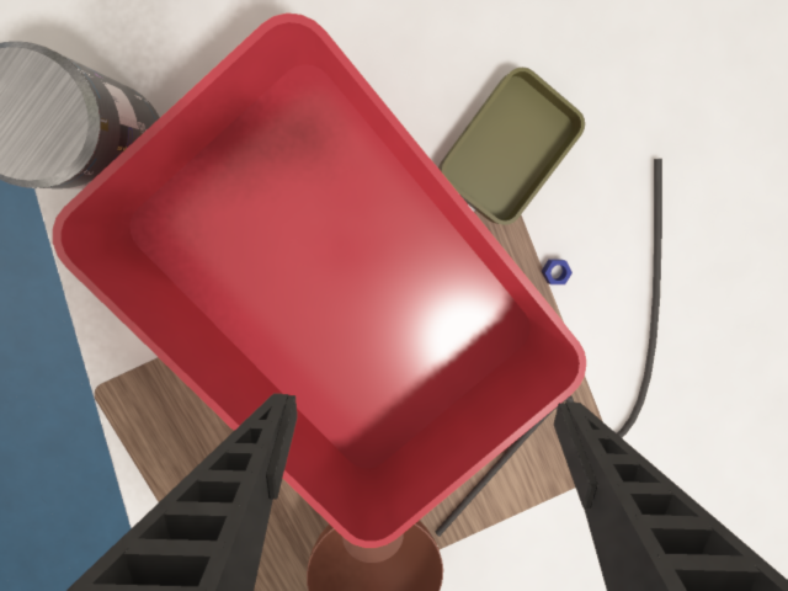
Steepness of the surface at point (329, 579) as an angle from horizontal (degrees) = 60
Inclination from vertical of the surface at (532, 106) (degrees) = 90
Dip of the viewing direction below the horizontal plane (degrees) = 78
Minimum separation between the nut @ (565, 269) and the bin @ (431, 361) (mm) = 24
